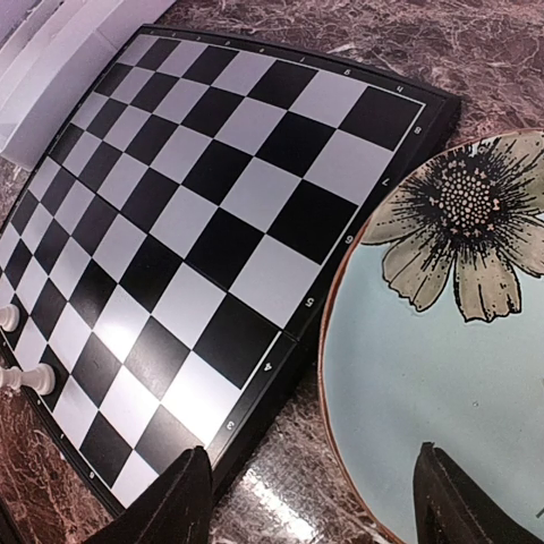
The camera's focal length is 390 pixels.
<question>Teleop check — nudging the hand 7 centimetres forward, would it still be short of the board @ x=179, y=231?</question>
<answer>yes</answer>
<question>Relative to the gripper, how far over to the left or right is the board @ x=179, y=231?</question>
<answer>6.9 centimetres to the left</answer>
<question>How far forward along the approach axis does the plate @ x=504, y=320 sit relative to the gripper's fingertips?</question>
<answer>approx. 6.3 centimetres</answer>
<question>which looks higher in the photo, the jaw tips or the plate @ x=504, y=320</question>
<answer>the plate @ x=504, y=320</answer>
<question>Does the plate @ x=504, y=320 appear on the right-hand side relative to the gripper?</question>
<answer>yes</answer>
